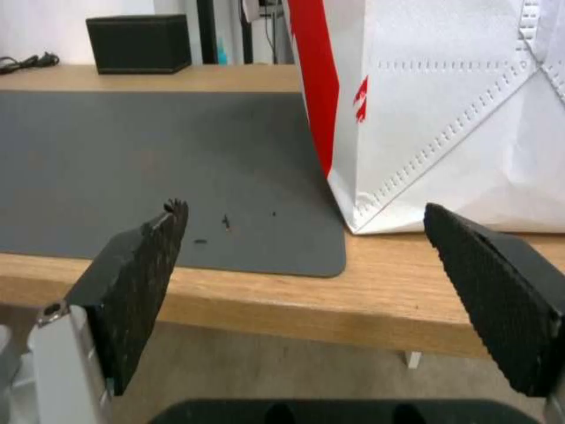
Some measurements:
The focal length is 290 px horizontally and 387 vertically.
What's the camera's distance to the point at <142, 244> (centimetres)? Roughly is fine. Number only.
10
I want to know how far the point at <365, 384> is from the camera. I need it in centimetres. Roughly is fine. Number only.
105
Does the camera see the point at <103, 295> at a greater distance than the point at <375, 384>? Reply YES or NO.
NO
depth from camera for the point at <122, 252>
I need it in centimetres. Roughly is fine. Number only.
9
